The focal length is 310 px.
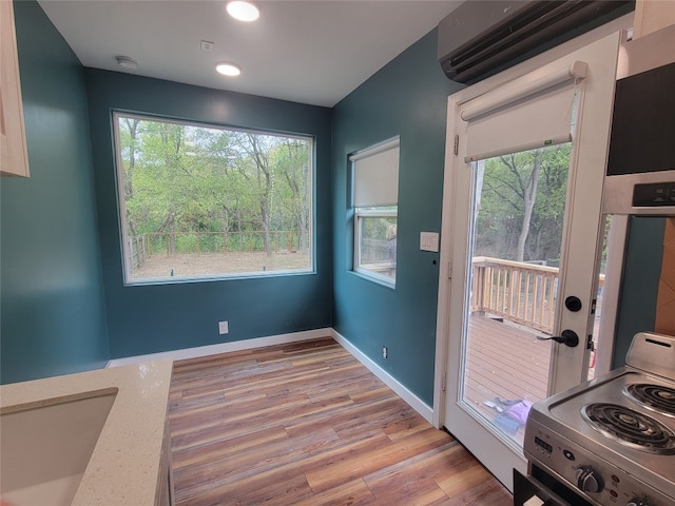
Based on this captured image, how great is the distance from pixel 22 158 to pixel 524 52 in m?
2.00

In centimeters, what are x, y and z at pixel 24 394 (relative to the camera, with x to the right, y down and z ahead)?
(-93, 42, 94)

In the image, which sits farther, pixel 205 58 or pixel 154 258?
pixel 154 258

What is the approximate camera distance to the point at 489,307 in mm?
1838

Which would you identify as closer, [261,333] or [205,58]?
[205,58]

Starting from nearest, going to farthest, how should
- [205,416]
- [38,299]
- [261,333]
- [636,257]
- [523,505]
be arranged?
[523,505]
[636,257]
[38,299]
[205,416]
[261,333]

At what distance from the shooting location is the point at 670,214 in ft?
2.67

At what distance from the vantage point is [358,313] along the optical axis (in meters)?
3.19

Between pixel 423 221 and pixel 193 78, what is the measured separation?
235 cm

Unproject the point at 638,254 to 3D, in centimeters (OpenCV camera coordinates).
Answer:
(109, 1, 114)

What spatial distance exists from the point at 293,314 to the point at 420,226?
1958 millimetres

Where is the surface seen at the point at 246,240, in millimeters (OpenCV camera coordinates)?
(-982, -130, 3389)

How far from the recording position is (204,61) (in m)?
2.44

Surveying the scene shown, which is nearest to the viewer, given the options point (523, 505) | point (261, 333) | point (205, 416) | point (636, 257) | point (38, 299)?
point (523, 505)

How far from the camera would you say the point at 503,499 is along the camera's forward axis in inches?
63.4

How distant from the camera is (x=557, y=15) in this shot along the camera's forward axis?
1.25 meters

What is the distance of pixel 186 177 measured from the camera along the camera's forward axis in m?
3.07

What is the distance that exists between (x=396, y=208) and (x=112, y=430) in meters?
2.32

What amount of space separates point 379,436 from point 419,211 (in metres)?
1.56

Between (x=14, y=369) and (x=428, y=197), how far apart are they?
7.90 feet

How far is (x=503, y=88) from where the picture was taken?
62.3 inches

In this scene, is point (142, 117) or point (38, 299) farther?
point (142, 117)

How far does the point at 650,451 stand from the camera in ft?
2.36
